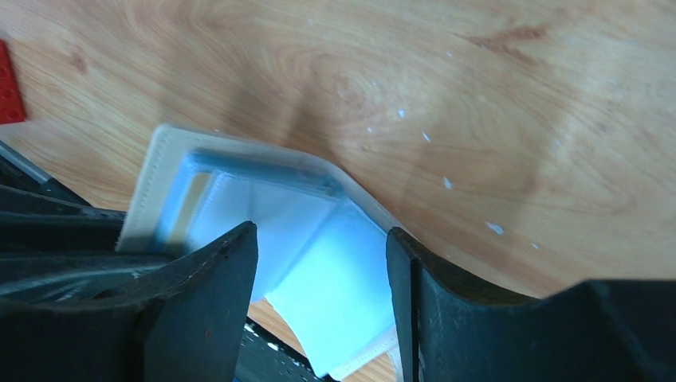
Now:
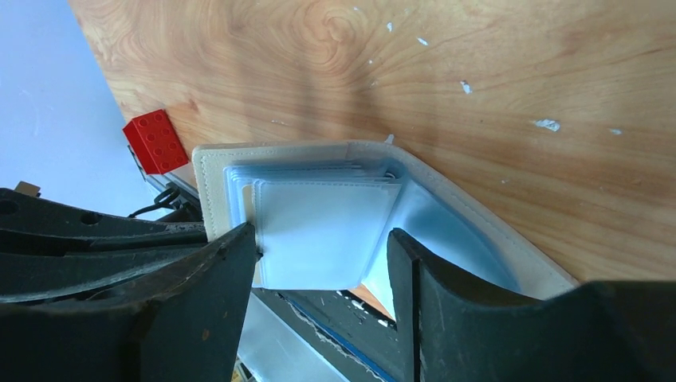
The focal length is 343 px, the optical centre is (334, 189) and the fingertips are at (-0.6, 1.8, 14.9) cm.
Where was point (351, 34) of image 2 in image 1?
[360, 100]
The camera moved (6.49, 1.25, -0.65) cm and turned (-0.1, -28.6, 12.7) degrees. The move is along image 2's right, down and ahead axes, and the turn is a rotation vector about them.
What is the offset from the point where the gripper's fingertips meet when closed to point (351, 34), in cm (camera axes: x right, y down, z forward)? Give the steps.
In image 1: (360, 100)
Lens distortion: small
Corrected for the turn = (360, 100) rotated by (0.1, 28.6, -12.7) degrees = (528, 59)
Parallax in x = 528 - 351 = 177 px
Pixels from centre = 528 - 334 = 194 px
Depth = (focal length · move right - pixels from centre · move ahead) / parallax = (343 · 6.49 - 194 · (-0.65)) / 177 = (2226.07 - (-126.1)) / 177 = 2352.17 / 177 = 13.3 cm
Right of the camera = (x - centre x) · depth / focal length = (351 - 334) · 13.3 / 343 = 0.7 cm
Down from the camera = (y - centre y) · depth / focal length = (34 - 189) · 13.3 / 343 = -6.0 cm
From the fingertips = (right, down, depth) - fingertips = (0.7, -6.0, 13.3) - (-0.6, 1.8, 14.9) = (1.3, -7.8, -1.6) cm
Would closing now pinch that exact spot? no
